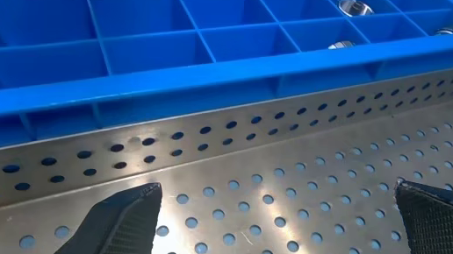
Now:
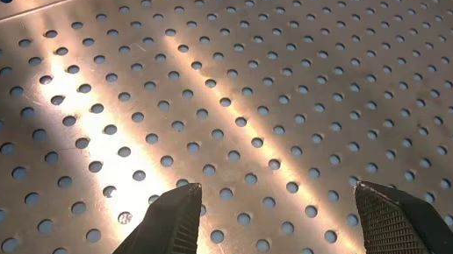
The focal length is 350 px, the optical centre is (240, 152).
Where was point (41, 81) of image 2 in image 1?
out of view
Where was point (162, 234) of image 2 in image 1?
on the gripper
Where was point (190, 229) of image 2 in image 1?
on the gripper
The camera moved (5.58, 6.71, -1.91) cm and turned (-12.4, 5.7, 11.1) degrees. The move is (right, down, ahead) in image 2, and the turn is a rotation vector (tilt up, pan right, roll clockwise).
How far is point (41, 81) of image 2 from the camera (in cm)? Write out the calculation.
Same point in image 1: out of view, so can't triangulate
Estimated depth ≈ 19.8 cm
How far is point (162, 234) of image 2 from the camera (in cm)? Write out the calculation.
Same point in image 1: it moves with the camera, so can't triangulate
Estimated depth ≈ 7.4 cm
